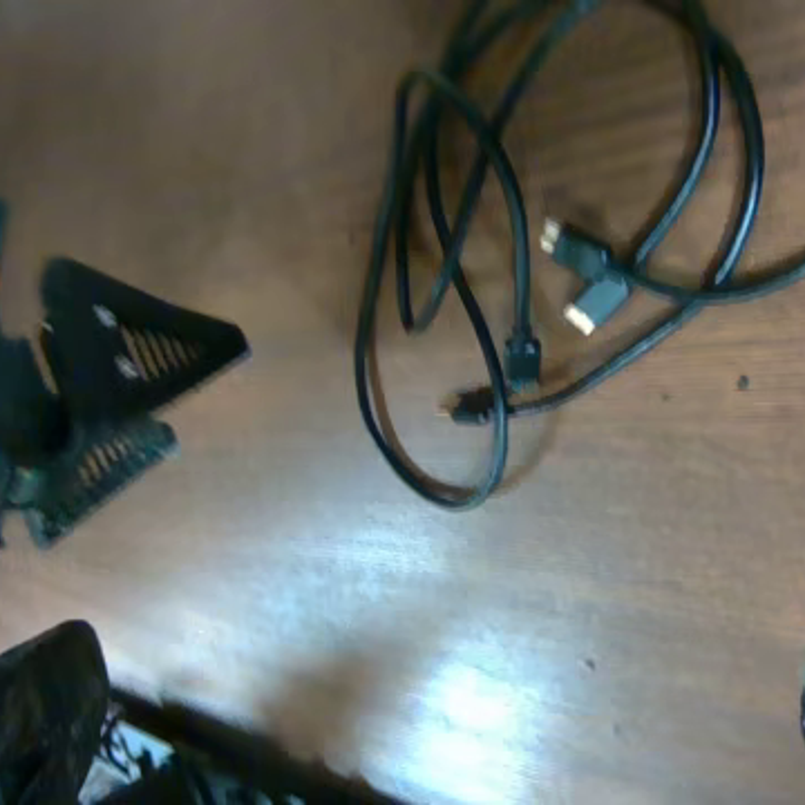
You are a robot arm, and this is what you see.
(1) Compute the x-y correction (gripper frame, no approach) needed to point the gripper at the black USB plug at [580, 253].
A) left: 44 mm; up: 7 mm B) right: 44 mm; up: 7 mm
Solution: B
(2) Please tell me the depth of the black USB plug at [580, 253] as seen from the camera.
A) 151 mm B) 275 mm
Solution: B
